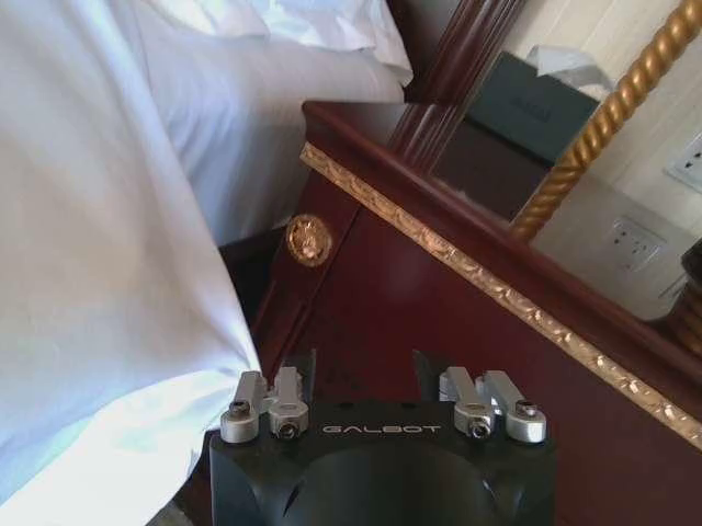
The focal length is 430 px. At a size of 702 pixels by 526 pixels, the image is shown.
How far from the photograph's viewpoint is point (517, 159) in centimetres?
52.9
